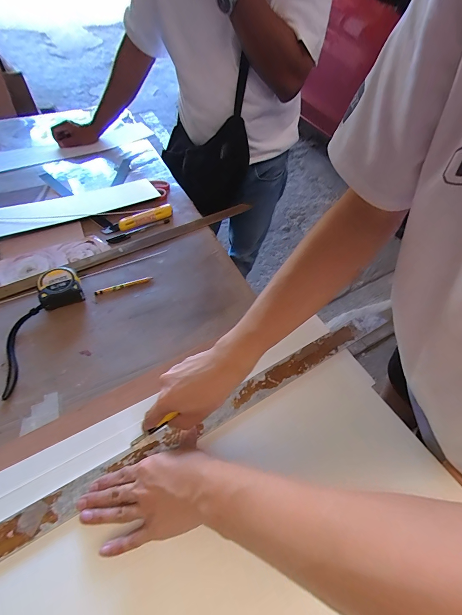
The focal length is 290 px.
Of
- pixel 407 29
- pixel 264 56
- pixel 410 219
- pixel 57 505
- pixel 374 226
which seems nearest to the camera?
pixel 407 29

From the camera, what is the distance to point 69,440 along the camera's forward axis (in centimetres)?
39.4

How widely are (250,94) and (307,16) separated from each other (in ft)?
0.547

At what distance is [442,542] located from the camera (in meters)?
0.140

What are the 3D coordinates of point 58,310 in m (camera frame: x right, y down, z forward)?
(-0.301, 0.005, 0.514)

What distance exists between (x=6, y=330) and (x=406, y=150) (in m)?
0.597

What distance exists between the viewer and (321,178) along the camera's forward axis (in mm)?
2257

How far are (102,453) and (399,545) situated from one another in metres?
0.360

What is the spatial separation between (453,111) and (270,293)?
215 millimetres

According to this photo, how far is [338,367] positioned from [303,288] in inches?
8.29

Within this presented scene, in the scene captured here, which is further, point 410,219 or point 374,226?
point 374,226

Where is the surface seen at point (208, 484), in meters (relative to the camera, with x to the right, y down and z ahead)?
(-0.020, 0.163, 0.271)

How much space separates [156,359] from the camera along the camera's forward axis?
0.480m

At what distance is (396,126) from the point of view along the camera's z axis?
0.246 m

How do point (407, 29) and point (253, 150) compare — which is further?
point (253, 150)

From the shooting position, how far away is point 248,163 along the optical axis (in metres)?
0.773

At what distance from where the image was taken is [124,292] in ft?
1.813

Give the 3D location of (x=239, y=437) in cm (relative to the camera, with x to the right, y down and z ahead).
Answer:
(1.2, 18.0, 40.7)

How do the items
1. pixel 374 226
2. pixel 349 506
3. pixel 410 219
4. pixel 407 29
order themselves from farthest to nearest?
pixel 374 226, pixel 410 219, pixel 407 29, pixel 349 506

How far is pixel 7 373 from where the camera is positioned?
17.67 inches

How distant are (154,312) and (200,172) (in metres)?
0.423

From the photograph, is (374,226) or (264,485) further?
(374,226)

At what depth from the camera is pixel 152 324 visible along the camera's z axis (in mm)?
520
